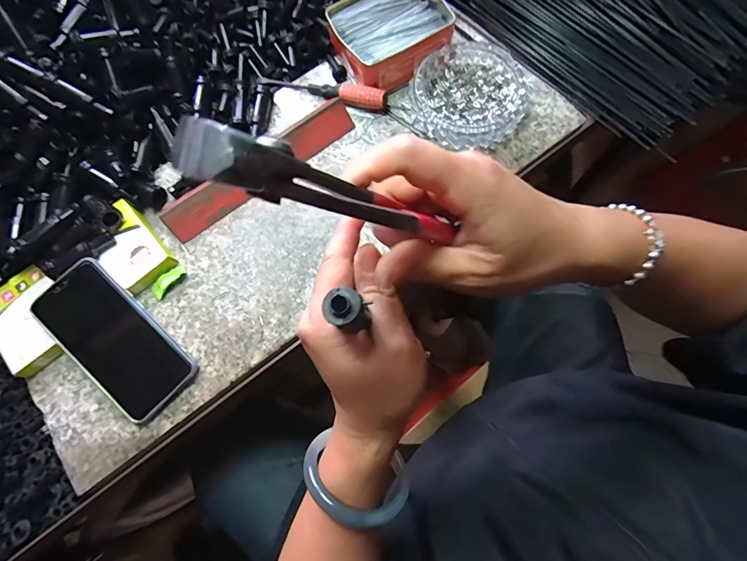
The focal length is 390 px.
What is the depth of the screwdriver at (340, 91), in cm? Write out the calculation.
Edges: (259, 79), (386, 108)
Actual span across the view ≈ 14.9 cm
Apparent span = √((386 − 259)² + (108 − 79)²) = 130 px
Distance from the camera = focal length × actual span ÷ apparent span = 390 × 14.9 ÷ 130 = 44.7 cm
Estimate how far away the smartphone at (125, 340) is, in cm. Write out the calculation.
Edges: (56, 279), (171, 400)
Actual span across the view ≈ 15.7 cm
Apparent span = √((171 − 56)² + (400 − 279)²) = 167 px
Distance from the camera = focal length × actual span ÷ apparent span = 390 × 15.7 ÷ 167 = 36.7 cm
